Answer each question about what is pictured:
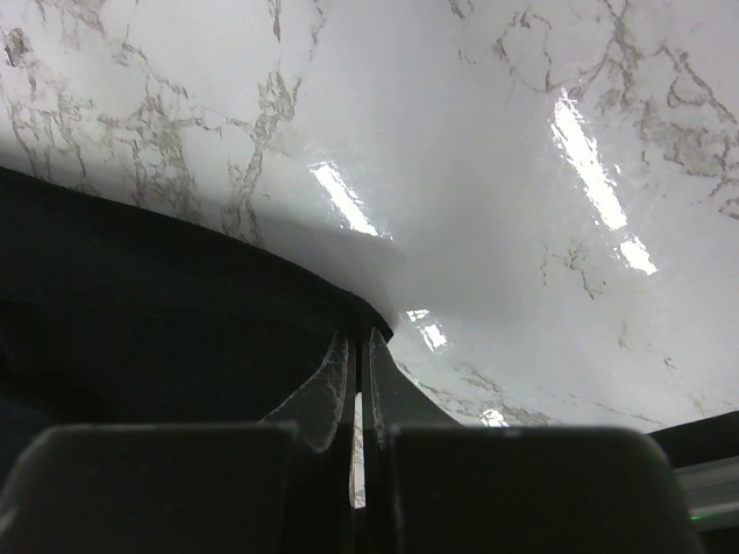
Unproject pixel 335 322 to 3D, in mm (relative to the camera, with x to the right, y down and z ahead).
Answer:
(-12, 17, 164)

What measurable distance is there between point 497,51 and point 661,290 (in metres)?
0.085

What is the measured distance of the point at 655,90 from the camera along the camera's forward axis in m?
0.116

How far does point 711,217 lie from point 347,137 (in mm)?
106

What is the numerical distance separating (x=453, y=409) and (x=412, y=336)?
3.4 cm

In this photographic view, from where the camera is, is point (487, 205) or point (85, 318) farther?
point (85, 318)

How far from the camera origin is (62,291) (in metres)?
0.199

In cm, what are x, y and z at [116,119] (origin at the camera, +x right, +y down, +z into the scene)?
(-8.9, -5.5, 15.7)

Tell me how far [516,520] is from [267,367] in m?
0.172

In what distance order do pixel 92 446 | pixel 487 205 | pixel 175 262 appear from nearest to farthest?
pixel 92 446 → pixel 487 205 → pixel 175 262

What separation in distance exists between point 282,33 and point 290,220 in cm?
5.8

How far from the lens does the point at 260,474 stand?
0.031m

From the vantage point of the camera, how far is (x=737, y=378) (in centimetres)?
14.2

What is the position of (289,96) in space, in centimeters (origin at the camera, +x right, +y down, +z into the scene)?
(-2.5, -5.6, 14.0)

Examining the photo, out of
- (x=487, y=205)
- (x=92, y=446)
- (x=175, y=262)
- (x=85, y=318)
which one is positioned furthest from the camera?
(x=85, y=318)

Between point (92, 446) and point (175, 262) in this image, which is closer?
point (92, 446)

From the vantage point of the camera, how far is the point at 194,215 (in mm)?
166

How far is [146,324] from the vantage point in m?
0.198

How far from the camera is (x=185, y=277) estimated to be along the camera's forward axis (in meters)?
0.180

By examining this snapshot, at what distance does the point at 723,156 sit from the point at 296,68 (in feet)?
0.394

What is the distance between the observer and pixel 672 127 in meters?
0.119

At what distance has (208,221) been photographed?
16.6 cm

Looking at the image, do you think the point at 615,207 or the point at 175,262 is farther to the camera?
the point at 175,262
